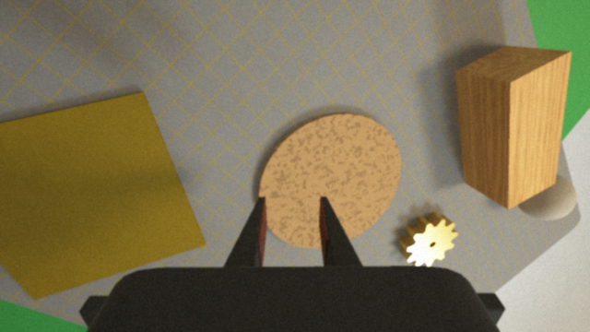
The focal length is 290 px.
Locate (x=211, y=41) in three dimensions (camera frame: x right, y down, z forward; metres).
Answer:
(-0.040, -0.060, 0.142)

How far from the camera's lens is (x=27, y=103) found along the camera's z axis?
0.131 m

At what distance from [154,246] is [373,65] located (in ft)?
0.554

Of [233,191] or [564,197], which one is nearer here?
[233,191]

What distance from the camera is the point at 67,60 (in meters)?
0.129

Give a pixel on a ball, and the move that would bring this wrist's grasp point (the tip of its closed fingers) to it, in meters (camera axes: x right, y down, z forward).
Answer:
(551,201), offset (0.197, 0.007, 0.093)

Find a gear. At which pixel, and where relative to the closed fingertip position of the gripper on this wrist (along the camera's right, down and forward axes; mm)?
(428, 239), offset (108, 39, 104)

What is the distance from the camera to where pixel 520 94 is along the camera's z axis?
162mm

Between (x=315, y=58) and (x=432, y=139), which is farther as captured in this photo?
(x=432, y=139)

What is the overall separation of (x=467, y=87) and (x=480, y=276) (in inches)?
8.75

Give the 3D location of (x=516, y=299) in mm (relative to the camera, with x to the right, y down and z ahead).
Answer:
(1403, 843, 1863)

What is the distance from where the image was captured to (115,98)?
138 mm

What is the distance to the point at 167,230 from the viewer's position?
0.575 ft

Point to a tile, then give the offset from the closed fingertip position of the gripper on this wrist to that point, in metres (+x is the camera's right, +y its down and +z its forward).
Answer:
(88, 195), offset (-0.107, -0.004, 0.021)

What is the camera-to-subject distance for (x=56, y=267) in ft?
0.542

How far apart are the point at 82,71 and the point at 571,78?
0.319 metres

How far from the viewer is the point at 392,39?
0.550 ft

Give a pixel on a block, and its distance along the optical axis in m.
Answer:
[512, 121], 0.168 m

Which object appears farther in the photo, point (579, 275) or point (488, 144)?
point (579, 275)

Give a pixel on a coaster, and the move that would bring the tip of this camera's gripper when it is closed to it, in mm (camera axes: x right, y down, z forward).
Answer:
(333, 170), offset (26, -17, 57)

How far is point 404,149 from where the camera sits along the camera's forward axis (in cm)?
20.5

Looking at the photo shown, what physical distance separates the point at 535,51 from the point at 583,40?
0.255 ft
